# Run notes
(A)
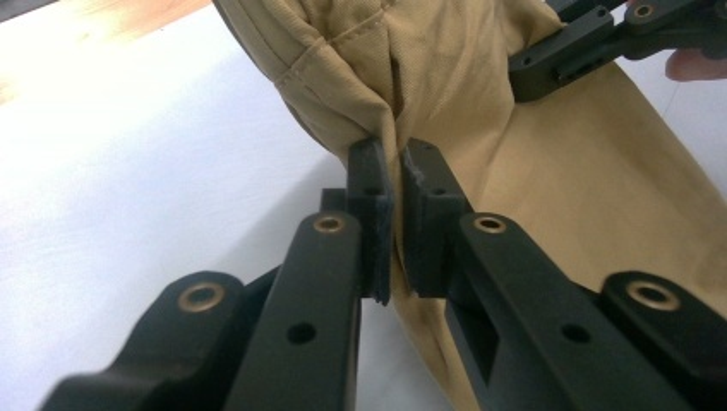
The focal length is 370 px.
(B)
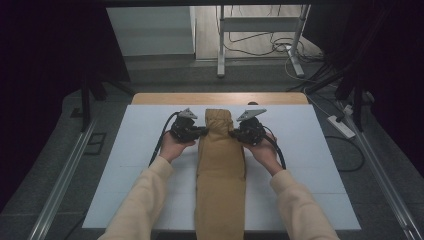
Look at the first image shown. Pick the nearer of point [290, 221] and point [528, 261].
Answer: Point [528, 261]
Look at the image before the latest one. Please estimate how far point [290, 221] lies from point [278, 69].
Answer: 10.5 centimeters
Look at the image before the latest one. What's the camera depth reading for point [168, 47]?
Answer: 24.1 centimeters
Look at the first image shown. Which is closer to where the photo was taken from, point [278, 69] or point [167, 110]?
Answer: Point [278, 69]
